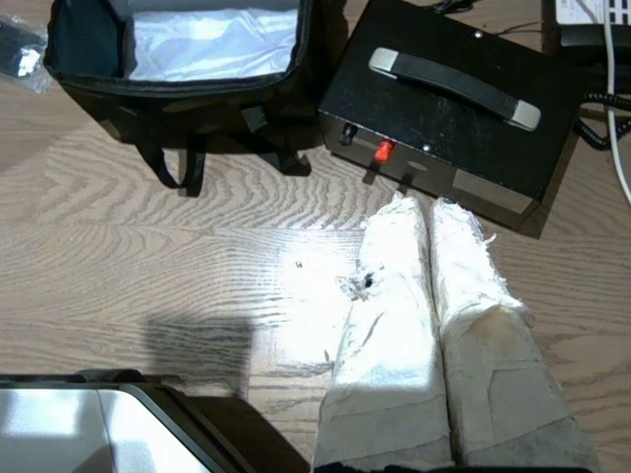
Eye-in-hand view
point-to-point distance the point at <216, 24>–the case at <450, 107>: 409 mm
larger camera distance the point at <216, 24> or the case at <450, 107>: The point at <216, 24>
nearer of the point at <39, 427> and the point at <542, 262>: The point at <39, 427>
the point at <304, 417> z distance from camera: 669 mm
camera depth of the point at <153, 340>: 720 mm
point-to-point distance the point at <620, 108>–the point at <519, 177>: 245 mm
the point at <39, 427> to the point at <304, 417> straight line: 317 mm
